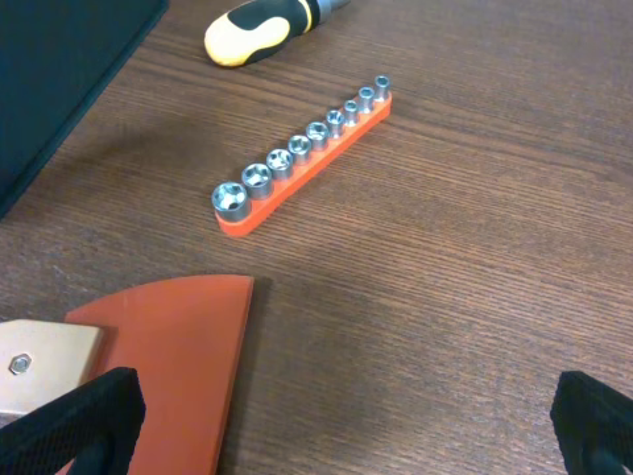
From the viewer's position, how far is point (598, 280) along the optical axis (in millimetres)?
195

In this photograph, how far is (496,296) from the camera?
0.630 ft

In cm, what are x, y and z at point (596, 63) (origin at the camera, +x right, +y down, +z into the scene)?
(18.7, -11.6, 26.9)

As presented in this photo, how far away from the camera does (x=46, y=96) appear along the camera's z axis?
0.217m

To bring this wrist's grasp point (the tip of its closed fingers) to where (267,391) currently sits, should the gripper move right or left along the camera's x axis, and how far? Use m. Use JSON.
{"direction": "left", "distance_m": 0.026}

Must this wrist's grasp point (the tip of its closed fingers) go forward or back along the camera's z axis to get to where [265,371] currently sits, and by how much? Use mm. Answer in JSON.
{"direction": "forward", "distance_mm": 83}

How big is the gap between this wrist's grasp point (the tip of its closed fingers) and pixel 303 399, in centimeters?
8.4

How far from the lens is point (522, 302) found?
0.625 ft

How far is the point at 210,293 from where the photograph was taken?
0.190 m

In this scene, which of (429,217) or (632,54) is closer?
(429,217)

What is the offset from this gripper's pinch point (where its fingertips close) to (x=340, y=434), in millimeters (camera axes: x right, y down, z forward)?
(3, 42, 71)

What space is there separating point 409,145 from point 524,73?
0.102 metres

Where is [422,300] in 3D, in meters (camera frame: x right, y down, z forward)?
(0.049, 0.028, 0.192)

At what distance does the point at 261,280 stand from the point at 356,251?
0.046 meters

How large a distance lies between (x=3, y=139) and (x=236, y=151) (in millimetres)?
104

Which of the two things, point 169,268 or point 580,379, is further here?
point 169,268

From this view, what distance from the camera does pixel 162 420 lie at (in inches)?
6.50

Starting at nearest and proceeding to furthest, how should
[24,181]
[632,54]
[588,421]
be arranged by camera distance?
[588,421], [24,181], [632,54]

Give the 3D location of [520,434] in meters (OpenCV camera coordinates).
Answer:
(0.081, 0.079, 0.164)

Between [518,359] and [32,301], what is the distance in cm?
21.2

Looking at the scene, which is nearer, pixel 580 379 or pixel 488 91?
pixel 580 379

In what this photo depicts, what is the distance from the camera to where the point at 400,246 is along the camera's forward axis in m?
0.205

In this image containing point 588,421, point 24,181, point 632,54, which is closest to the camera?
point 588,421

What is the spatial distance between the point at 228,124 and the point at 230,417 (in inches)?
6.02

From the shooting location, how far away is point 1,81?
0.192 m

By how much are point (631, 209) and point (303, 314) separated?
0.594 feet

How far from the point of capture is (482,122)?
0.244 metres
